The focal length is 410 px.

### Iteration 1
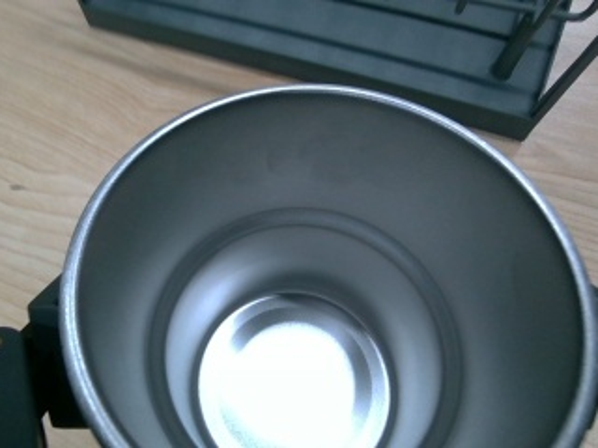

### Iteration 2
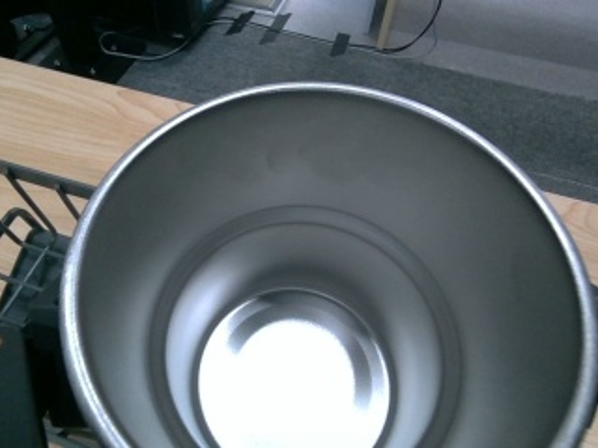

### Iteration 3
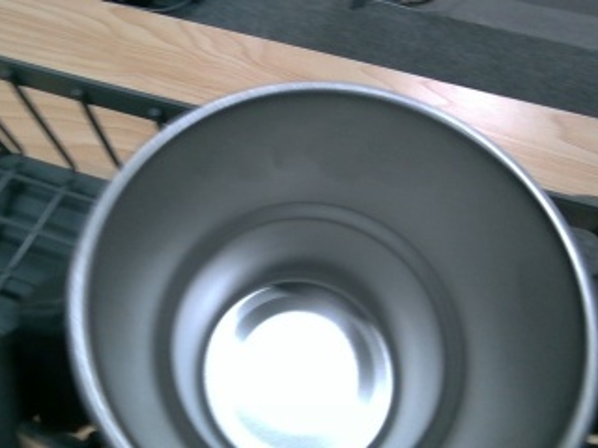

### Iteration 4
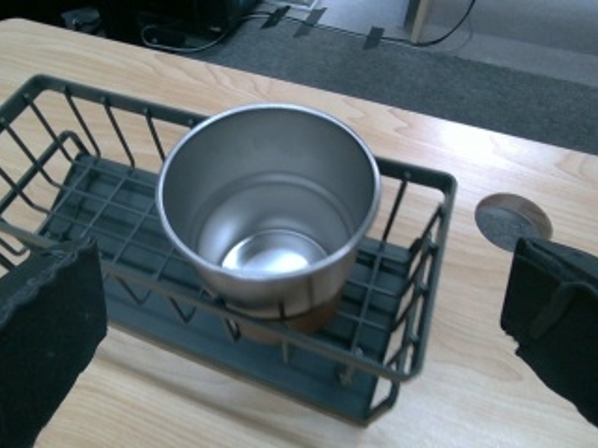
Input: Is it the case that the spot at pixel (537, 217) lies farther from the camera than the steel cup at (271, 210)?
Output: yep
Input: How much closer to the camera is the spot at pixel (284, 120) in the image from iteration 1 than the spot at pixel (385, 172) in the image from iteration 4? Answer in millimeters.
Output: 115mm
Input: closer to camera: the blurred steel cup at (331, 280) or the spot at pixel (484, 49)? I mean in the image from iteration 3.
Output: the blurred steel cup at (331, 280)
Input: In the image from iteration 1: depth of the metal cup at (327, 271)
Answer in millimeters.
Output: 103mm
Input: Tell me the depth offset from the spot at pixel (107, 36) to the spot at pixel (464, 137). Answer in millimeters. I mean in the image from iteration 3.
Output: -218mm
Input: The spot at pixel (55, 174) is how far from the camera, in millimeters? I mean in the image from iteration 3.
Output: 180mm
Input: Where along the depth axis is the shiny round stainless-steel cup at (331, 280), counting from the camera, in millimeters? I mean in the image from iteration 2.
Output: 104mm
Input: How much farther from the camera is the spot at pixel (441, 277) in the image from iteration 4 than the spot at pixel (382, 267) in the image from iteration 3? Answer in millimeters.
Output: 173mm
